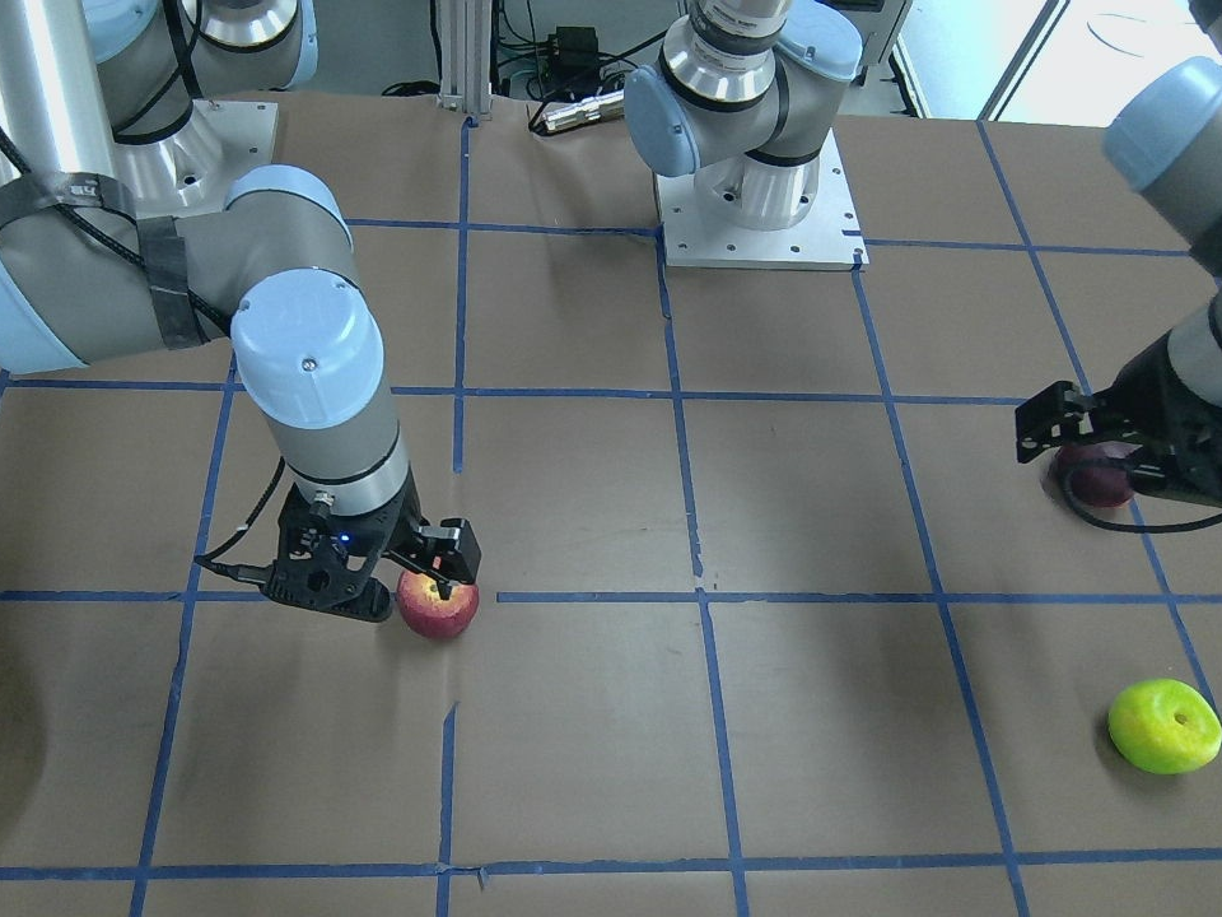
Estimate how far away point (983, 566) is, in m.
0.898
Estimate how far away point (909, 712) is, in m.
0.821
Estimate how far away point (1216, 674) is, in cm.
85.2
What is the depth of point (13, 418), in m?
0.929
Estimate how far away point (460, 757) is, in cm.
78.1
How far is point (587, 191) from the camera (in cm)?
112.0
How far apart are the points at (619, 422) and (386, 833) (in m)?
0.469
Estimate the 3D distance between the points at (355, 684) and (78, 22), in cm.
55.1
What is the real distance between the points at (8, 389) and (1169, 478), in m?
1.042
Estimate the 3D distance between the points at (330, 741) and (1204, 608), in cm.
86.0
